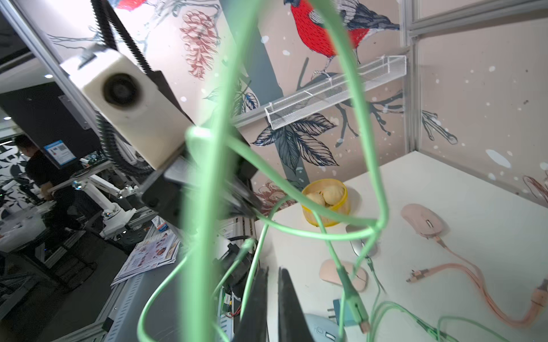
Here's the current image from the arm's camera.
From where the picture was taken, the spot at [500, 145] is about 21 in away.
As far as I can tell, the spot at [301, 290] is 20 in from the camera.
The distance between the camera and the spot at [225, 27] comes out to 22 in.
The spot at [202, 97] appears at a camera distance of 25 in.
Seen from the camera, the spot at [320, 294] lies at a depth of 19 in.
The real-world distance between the spot at [155, 25] and the spot at [202, 97] is approximately 8 in.
The spot at [130, 11] sits 20 in from the camera.
The spot at [155, 25] sits 21 in from the camera.
